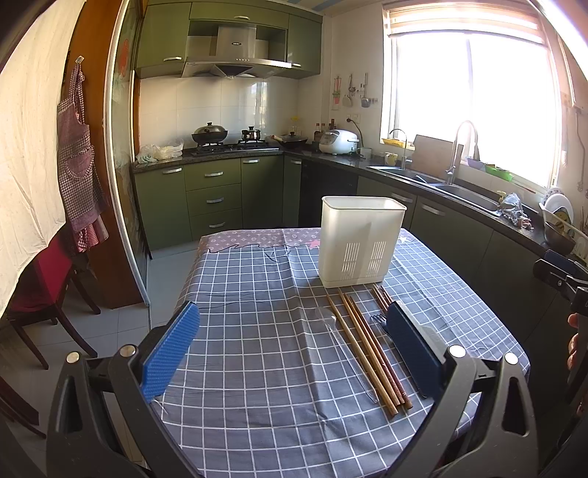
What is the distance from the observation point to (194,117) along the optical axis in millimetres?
1793

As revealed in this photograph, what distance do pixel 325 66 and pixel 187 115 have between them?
1455 mm

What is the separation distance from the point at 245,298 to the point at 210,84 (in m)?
2.224

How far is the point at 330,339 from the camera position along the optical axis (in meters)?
0.305

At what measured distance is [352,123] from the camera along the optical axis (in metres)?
1.805

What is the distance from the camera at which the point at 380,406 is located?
20.3 centimetres

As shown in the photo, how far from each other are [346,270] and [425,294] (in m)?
0.180

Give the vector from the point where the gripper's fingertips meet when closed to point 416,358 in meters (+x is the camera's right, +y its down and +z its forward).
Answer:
(0.050, 0.012, -0.059)

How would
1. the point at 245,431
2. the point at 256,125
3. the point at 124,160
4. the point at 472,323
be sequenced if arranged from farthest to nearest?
the point at 256,125 > the point at 124,160 > the point at 472,323 > the point at 245,431

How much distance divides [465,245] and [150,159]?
2.141 m

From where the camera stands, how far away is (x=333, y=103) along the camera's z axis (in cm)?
190.7

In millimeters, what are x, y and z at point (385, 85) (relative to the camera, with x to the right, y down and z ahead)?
(764, -1264, 1410)

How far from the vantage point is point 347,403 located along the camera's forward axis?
212 mm

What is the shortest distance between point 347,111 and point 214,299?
2045 mm

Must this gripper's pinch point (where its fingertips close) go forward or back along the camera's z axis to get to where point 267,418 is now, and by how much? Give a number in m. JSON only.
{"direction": "forward", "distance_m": 0.064}

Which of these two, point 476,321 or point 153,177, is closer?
point 476,321

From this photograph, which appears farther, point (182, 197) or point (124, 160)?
point (182, 197)

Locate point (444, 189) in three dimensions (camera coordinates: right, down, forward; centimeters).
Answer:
(85.8, -29.1, 103.6)

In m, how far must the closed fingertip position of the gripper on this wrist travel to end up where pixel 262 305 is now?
0.250

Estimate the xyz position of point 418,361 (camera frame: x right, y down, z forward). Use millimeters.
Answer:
(50, 48, 70)

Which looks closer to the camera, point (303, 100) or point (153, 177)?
point (153, 177)

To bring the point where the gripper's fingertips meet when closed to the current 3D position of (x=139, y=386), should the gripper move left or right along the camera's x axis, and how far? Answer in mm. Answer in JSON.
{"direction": "left", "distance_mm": 48}

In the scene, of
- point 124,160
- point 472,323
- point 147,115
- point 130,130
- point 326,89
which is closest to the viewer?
point 472,323

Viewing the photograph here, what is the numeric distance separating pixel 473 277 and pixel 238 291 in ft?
3.084

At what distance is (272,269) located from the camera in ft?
1.509

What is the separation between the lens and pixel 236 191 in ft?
6.011

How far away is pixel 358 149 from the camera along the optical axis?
176.9 cm
